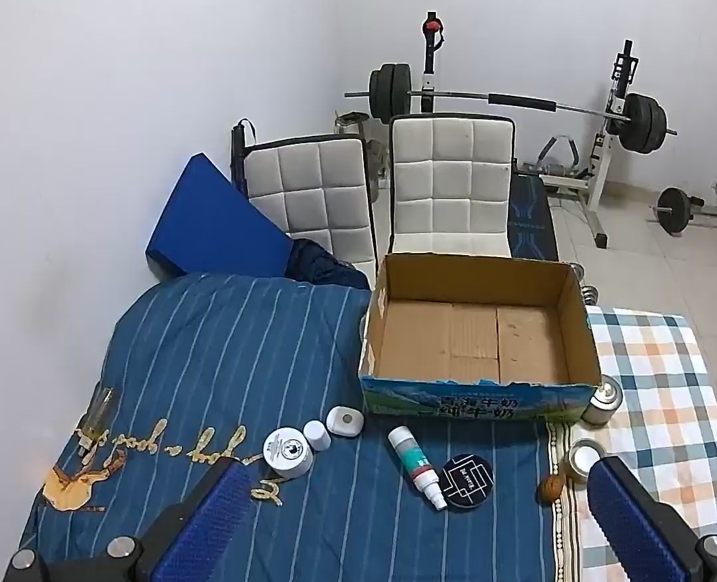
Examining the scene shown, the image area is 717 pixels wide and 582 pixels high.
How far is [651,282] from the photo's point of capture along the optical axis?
170.8cm

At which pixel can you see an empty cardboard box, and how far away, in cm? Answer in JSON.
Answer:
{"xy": [579, 333], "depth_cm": 58.0}

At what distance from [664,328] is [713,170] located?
7.570ft

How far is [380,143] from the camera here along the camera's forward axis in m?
2.270

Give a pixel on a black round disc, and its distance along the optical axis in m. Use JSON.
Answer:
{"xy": [467, 481], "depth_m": 0.494}

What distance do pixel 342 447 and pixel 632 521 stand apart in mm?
542

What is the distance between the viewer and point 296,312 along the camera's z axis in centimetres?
76.9

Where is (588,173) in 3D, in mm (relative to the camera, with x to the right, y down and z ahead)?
(1356, -758, 2138)

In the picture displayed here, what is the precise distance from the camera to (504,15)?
1.678 m

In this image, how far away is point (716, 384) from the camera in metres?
1.245

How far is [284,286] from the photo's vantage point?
0.817 meters

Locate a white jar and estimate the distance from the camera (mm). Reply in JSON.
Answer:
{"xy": [289, 451], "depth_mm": 549}

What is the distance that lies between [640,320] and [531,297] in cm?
24.4

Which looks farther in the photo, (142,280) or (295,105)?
(295,105)

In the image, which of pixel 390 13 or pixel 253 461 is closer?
pixel 253 461

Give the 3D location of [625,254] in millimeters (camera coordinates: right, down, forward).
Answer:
(1419, -235, 1866)

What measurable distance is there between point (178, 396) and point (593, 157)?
91.94 inches

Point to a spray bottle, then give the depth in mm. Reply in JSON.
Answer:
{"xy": [419, 468], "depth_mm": 518}

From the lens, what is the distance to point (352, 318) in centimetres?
75.2

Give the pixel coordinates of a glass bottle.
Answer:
(97, 420)

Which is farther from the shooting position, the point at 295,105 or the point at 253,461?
the point at 295,105

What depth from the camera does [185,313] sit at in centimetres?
75.2

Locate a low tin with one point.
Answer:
(586, 460)
